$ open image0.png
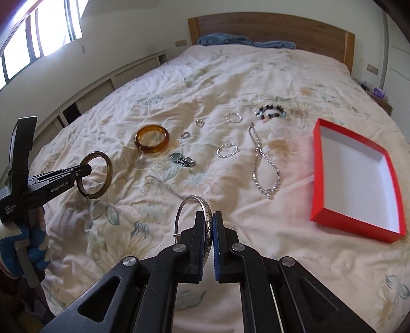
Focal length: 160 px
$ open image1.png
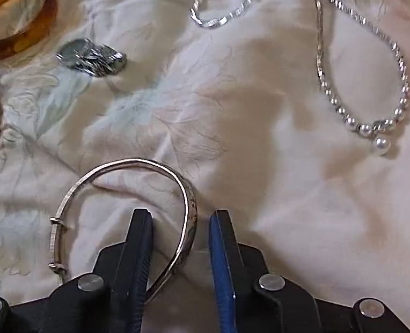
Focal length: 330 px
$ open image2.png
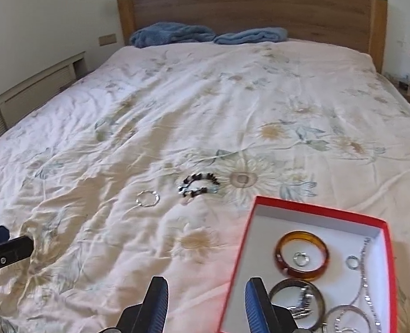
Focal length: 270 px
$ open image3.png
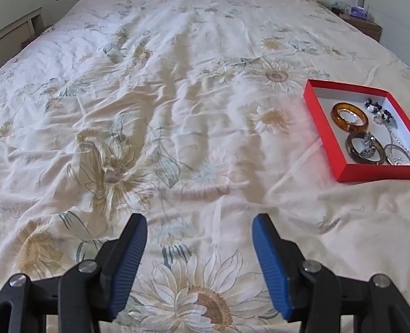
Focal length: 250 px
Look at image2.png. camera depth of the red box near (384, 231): 316 millimeters
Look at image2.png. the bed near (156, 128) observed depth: 639 millimeters
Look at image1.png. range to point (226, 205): 123 millimeters
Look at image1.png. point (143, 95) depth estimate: 158 millimeters
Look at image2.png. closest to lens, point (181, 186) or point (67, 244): point (67, 244)
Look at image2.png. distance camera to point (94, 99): 1002 millimeters
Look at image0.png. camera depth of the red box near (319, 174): 184 millimeters
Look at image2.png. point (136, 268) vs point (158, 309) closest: point (158, 309)
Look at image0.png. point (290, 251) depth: 154 millimeters
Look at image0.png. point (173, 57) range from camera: 1843 millimeters
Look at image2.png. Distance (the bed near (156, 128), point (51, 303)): 451 millimeters
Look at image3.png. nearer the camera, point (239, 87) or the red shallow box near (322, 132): the red shallow box near (322, 132)
